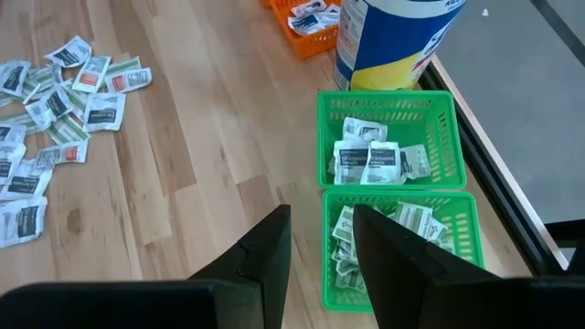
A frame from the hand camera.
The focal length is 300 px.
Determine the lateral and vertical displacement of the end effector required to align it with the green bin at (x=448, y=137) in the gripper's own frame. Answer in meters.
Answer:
right 0.155 m; down 0.032 m
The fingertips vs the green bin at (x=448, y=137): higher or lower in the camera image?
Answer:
lower
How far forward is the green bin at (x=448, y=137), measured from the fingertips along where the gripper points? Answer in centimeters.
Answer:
about 21.9 cm
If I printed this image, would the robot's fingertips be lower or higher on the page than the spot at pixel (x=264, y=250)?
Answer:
higher
